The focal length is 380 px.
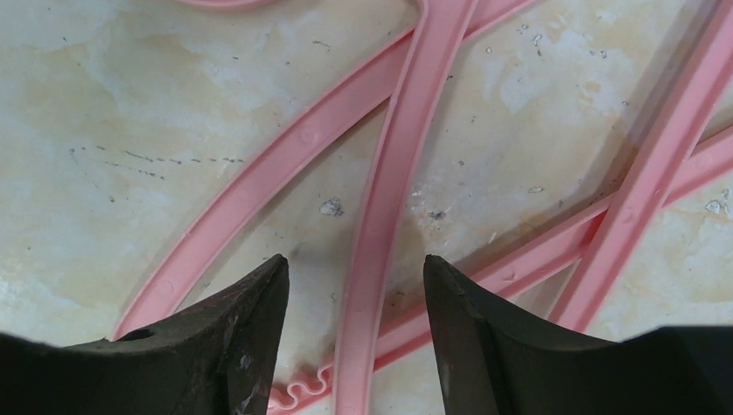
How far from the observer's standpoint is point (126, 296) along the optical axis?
0.153 metres

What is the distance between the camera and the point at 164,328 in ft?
0.255

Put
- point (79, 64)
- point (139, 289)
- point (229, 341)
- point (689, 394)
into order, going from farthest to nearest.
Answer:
1. point (139, 289)
2. point (79, 64)
3. point (229, 341)
4. point (689, 394)

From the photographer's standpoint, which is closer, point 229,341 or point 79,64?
point 229,341

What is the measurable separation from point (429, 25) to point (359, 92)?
0.035 m

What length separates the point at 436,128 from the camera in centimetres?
14.7

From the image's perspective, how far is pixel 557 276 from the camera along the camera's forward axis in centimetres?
16.8

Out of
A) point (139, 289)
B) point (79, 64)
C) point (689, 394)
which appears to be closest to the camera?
point (689, 394)

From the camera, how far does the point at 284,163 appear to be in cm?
14.5

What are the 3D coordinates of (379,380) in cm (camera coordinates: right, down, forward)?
(0.6, 8.0, 17.3)

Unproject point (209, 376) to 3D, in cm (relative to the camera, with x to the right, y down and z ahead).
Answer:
(-2.9, 3.2, 7.0)

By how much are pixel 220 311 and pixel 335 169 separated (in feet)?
0.246

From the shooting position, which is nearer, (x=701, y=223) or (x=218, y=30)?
(x=218, y=30)

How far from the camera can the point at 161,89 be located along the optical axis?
13.5 centimetres

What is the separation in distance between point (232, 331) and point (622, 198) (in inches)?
6.14

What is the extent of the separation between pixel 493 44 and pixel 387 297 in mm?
110

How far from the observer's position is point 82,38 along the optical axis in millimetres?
129

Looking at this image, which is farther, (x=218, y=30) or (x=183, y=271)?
(x=183, y=271)

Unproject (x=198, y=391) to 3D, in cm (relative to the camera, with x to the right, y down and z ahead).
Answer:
(-2.9, 3.2, 6.6)

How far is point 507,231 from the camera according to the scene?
6.33 inches

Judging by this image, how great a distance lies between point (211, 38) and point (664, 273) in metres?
0.217

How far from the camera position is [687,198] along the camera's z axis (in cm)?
16.4

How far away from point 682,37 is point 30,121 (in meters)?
0.248
